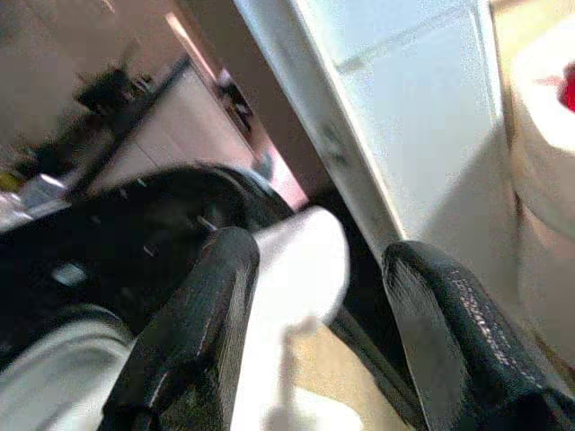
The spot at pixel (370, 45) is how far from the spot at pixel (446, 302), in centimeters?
28.4 centimeters.
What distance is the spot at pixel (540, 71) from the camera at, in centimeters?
33.3 centimeters.
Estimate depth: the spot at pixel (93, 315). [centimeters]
38.4 centimeters.
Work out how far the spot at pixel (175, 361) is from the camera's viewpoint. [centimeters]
5.8 centimeters.
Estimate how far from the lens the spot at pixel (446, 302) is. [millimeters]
68 millimeters.
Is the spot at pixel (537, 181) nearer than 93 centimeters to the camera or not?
Yep.
